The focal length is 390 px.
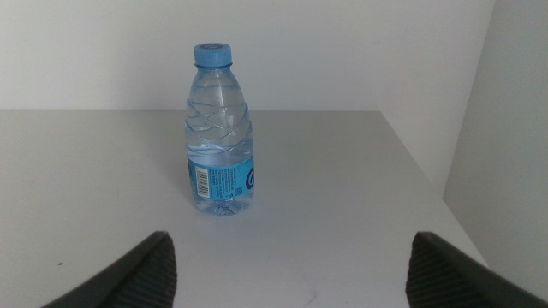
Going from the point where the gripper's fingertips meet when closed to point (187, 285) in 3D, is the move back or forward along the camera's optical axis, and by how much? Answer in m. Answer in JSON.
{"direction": "forward", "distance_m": 0.210}

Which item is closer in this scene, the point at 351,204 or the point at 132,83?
the point at 351,204

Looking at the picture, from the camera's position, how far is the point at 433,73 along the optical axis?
0.649 m

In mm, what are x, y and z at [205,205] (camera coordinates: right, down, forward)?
(-69, 52, 388)

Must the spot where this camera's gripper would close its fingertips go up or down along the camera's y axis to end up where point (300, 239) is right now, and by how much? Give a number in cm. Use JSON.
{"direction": "down", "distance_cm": 5.4}

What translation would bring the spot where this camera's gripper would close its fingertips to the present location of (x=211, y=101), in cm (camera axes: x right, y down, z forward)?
(-6.2, -7.8, 22.8)

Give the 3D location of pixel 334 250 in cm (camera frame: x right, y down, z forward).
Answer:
(5.8, 9.2, 37.1)

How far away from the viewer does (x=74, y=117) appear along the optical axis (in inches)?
24.03

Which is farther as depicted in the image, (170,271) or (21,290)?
(21,290)

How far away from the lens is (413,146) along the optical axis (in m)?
0.724

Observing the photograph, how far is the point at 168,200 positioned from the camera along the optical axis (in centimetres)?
43.3

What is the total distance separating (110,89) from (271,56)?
0.871ft

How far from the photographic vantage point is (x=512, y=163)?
0.563m

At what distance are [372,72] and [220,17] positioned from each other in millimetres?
259

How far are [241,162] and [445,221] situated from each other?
23.0 centimetres

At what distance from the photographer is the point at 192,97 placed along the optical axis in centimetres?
35.3

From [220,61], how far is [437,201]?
294 millimetres

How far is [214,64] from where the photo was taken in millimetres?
337

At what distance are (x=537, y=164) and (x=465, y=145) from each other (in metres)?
0.180

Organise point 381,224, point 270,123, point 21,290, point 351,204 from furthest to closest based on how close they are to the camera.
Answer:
point 270,123
point 351,204
point 381,224
point 21,290

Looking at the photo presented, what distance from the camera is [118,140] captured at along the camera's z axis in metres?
0.553

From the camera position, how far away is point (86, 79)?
618mm

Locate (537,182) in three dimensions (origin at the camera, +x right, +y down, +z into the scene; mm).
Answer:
(349, 39, 515)

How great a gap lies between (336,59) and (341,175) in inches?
8.98

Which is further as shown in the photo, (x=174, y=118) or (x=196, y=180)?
(x=174, y=118)

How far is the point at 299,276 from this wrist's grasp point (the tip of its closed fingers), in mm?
235

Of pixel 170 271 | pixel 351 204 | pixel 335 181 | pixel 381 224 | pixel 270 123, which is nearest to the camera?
pixel 170 271
